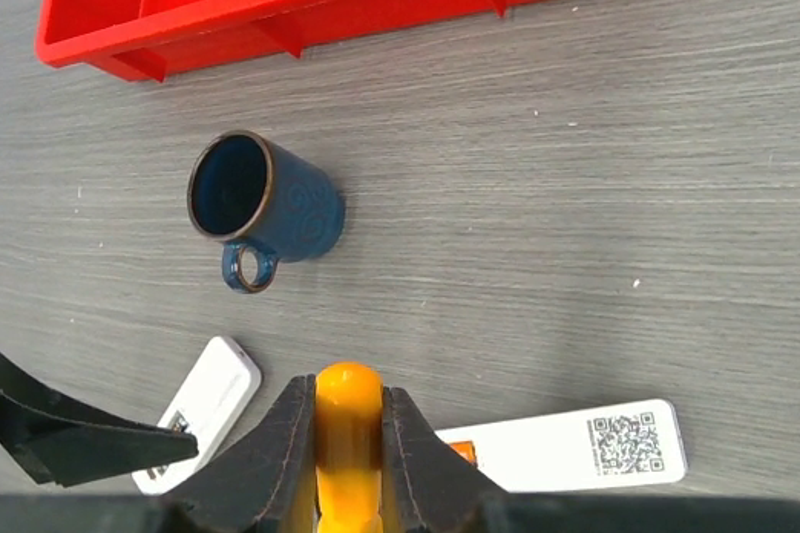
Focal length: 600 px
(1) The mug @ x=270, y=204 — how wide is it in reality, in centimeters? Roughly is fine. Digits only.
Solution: 8
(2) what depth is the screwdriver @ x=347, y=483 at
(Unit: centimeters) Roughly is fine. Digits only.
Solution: 14
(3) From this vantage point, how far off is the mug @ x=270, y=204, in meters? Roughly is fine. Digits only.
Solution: 0.32
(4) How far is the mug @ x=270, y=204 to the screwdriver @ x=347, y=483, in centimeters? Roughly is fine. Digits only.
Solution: 21
